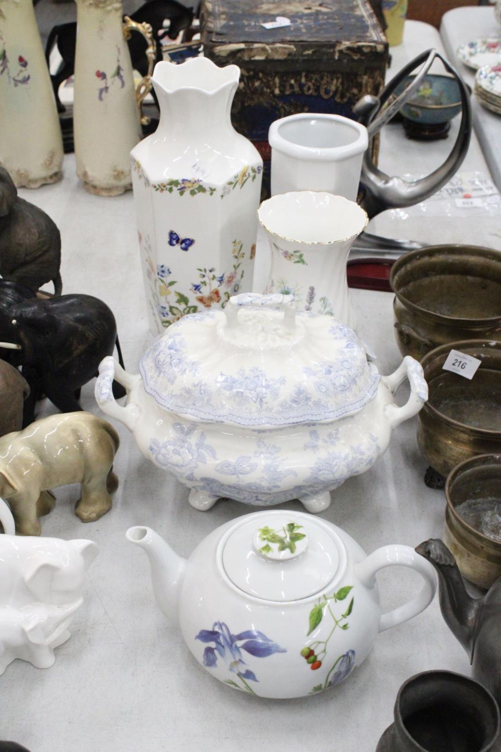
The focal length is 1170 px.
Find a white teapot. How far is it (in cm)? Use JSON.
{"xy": [279, 600], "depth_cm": 98.4}
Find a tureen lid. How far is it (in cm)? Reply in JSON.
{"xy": [259, 366], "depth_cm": 114.3}
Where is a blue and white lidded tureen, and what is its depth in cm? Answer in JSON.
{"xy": [260, 404], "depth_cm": 112.3}
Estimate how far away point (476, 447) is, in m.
1.18
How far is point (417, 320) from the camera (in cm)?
132.0
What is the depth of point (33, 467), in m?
1.14
